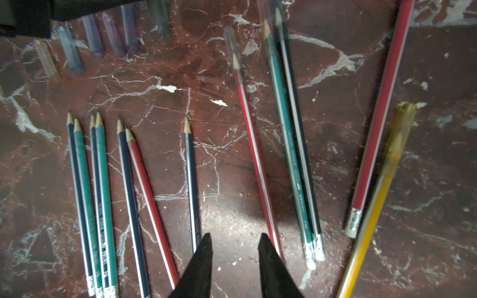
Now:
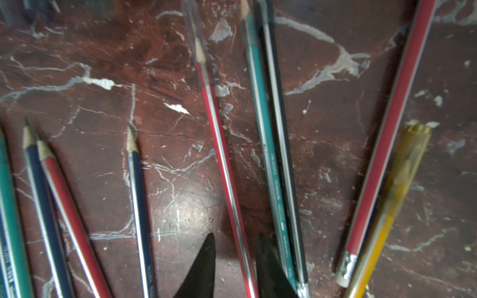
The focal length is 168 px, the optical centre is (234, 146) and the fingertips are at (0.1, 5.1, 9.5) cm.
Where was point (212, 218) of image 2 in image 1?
[244, 183]
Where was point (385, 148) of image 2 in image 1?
[379, 124]
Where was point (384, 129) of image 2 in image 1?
[377, 109]
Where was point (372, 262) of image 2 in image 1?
[374, 217]
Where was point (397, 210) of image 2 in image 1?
[393, 172]
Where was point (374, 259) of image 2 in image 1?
[375, 214]
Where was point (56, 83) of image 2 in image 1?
[139, 90]
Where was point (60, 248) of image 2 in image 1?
[134, 206]
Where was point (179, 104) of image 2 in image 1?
[220, 99]
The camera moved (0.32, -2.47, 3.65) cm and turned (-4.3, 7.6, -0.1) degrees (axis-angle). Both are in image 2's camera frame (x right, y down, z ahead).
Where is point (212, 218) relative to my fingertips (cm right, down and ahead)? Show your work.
Same point in image 1: (244, 183)
Lens distortion: small
Corrected for the turn = (244, 183) rotated by (4.3, -7.6, 0.1) degrees = (222, 170)
Parallax in y = 170 − 218 = -48 px
Pixels from centre = 170 − 146 = 24 px
Depth = (focal length × move down − pixels from centre × move ahead) ÷ parallax = (168 × (-2.47) − 24 × 3.65) ÷ (-48) = (-414.96 − 87.6) ÷ (-48) = -502.56 ÷ (-48) = 10.5 cm
Right of the camera ≈ -1.4 cm
Down from the camera ≈ 4.2 cm
From the fingertips = (right, down, depth) − fingertips = (-1.4, 4.2, 10.5) − (0.1, 5.1, 9.5) = (-1.5, -0.9, 1.0) cm
If I closed now, would that point be between the fingertips? maybe
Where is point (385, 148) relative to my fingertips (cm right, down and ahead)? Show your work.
Same point in image 1: (379, 124)
Lens distortion: small
Corrected for the turn = (379, 124) rotated by (4.3, -7.6, 0.1) degrees = (345, 114)
Parallax in x = 345 − 385 = -40 px
Pixels from centre = 345 − 234 = 111 px
Depth = (focal length × move right − pixels from centre × move ahead) ÷ parallax = (168 × 0.32 − 111 × 3.65) ÷ (-40) = (53.76 − 405.15) ÷ (-40) = -351.39 ÷ (-40) = 8.8 cm
Right of the camera = (x − centre x) × depth ÷ focal length = (385 − 234) × 8.8 ÷ 168 = 7.9 cm
Down from the camera = (y − centre y) × depth ÷ focal length = (148 − 146) × 8.8 ÷ 168 = 0.1 cm
From the fingertips = (right, down, depth) − fingertips = (7.9, 0.1, 8.8) − (0.1, 5.1, 9.5) = (7.8, -5.0, -0.7) cm
If I closed now, would that point be between the fingertips? no
